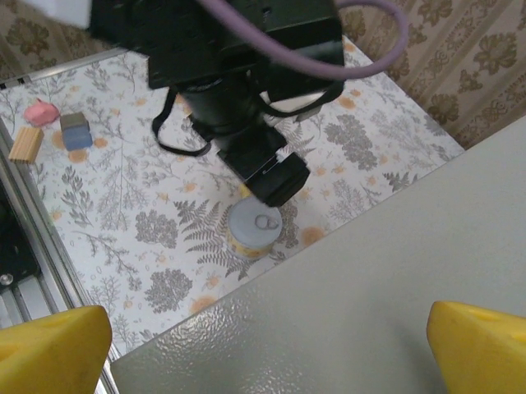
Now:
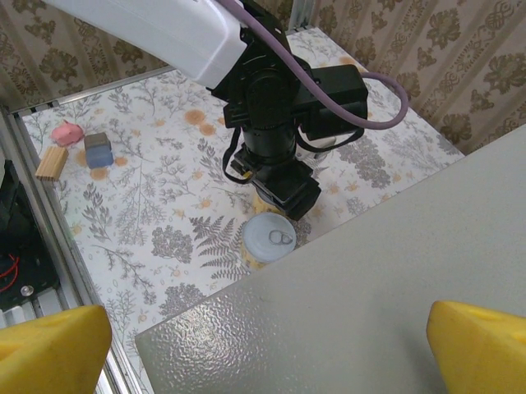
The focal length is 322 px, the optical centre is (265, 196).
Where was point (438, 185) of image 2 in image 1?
[427, 189]
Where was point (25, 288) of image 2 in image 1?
[4, 277]
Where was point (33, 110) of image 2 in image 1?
[2, 86]
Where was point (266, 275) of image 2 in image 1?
[249, 292]
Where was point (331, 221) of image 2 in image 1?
[317, 204]
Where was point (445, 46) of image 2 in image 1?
[436, 23]
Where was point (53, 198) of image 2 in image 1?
[30, 182]
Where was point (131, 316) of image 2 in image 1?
[116, 302]
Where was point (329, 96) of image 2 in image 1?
moved
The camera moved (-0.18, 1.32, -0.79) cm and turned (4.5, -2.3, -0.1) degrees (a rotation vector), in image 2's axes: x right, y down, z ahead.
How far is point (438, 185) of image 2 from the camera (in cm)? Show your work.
Same point in image 1: (427, 189)
Lens distortion: small
With the camera's turn undone = (427, 189) rotated by (-4.5, 2.3, 0.1) degrees = (444, 215)
Disparity in y = 215 − 185 = 30 px
Pixels from centre = 215 − 196 = 19 px
Depth = (focal length × move down − pixels from centre × move ahead) ÷ disparity = (322 × 1.32 − 19 × (-0.79)) ÷ 30 = (425.04 − (-15.01)) ÷ 30 = 440.05 ÷ 30 = 14.7 cm
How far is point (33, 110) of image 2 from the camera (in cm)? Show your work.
Same point in image 1: (2, 86)
Lens distortion: small
With the camera's turn undone = (2, 86) rotated by (-4.5, 2.3, 0.1) degrees = (29, 116)
Disparity in y = 116 − 110 = 6 px, too small to triangulate
Estimated depth ≈ 61.1 cm
